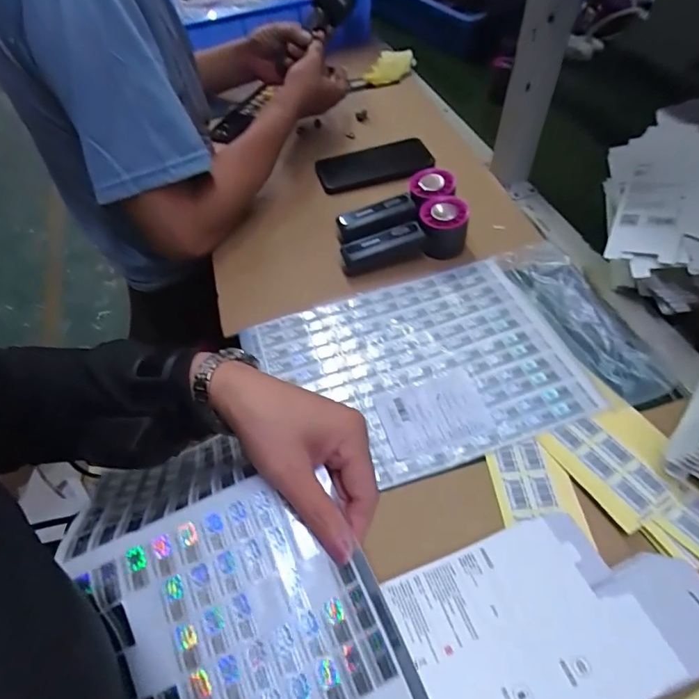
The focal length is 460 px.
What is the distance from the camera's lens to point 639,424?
42.6 cm

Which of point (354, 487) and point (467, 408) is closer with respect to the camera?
point (354, 487)

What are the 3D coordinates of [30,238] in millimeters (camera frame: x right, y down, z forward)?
(-1349, -467, 1922)

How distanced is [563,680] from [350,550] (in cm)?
16.0

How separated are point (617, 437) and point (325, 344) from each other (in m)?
0.293

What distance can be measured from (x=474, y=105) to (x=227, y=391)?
2.597 feet

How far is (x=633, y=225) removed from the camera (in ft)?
1.588

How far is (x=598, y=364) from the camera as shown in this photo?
0.463 metres

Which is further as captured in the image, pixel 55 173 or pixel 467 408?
pixel 55 173

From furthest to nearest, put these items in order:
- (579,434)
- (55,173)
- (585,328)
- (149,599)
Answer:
(55,173) > (585,328) > (579,434) > (149,599)

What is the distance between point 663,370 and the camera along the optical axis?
464 millimetres

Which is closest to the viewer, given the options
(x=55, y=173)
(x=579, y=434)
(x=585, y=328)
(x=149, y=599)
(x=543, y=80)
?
(x=149, y=599)

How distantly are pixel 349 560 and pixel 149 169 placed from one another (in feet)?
1.484

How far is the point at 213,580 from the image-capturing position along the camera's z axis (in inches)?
10.75

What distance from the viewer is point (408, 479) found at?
410 mm

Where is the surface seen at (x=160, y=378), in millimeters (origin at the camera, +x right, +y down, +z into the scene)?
(-130, 20, 314)

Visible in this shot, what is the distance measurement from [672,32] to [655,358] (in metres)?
0.730

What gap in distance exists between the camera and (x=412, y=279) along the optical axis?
552 millimetres

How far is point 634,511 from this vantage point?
373mm

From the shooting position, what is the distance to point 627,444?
0.409m

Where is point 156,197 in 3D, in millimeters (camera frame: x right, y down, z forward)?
(-220, -172, 519)

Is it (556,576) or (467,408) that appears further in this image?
(467,408)

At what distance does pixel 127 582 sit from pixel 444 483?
336 millimetres
